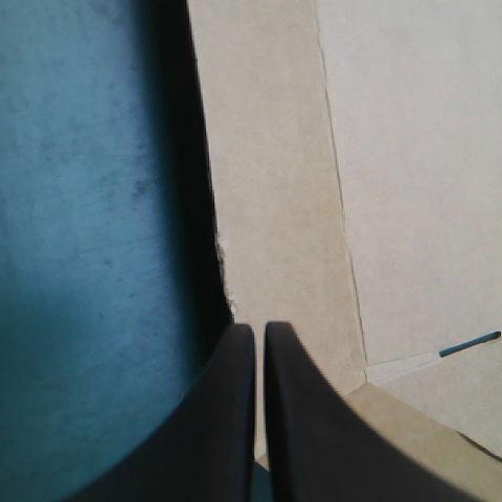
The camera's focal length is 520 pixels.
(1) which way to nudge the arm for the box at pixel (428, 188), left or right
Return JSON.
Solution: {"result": "right"}
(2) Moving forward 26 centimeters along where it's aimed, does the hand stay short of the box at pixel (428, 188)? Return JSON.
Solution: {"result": false}
